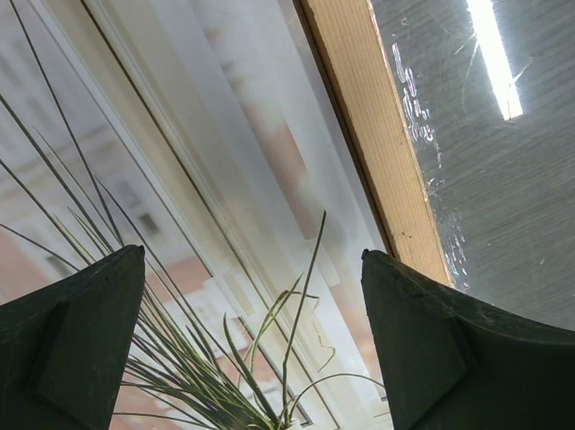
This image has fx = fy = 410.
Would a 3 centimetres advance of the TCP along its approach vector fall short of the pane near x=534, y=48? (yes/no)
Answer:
Yes
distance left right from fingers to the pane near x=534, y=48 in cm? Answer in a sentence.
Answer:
I'd say 9.7 centimetres right.
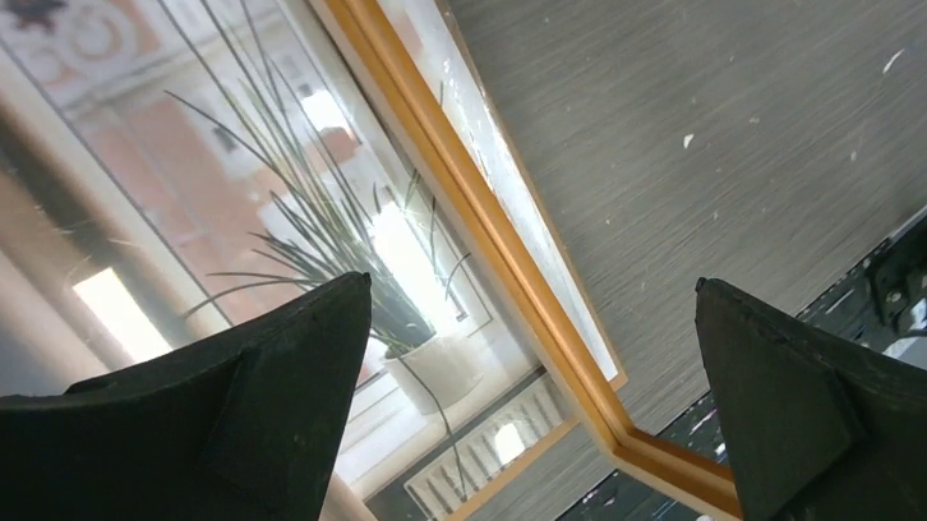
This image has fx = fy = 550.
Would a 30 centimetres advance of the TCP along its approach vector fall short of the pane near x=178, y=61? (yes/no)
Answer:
No
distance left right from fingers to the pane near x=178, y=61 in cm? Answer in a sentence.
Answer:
I'd say 15.7 centimetres left.
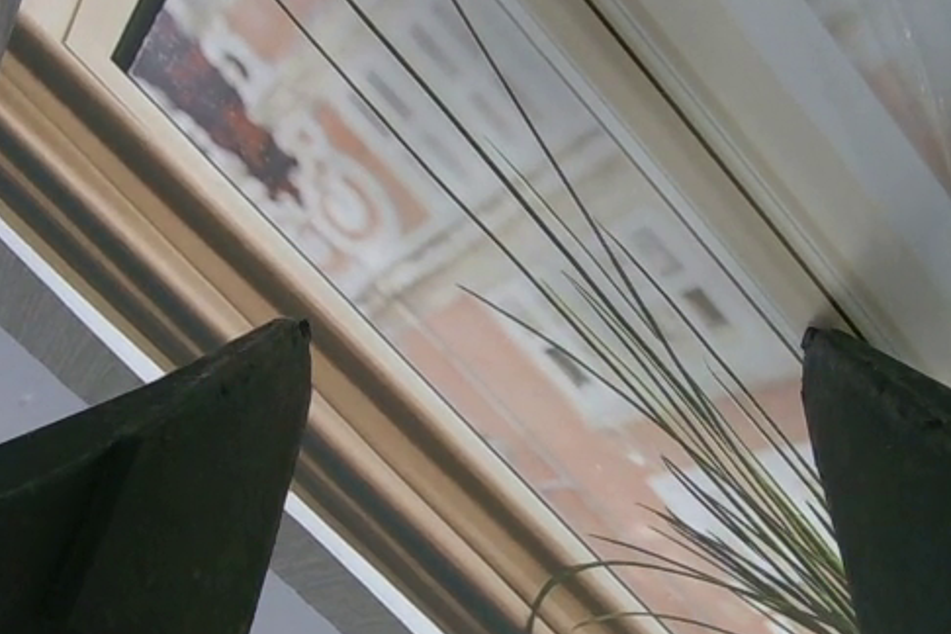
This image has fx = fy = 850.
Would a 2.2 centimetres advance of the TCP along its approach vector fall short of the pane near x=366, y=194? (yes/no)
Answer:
Yes
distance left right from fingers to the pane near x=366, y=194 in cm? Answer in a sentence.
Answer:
I'd say 4.3 centimetres left.
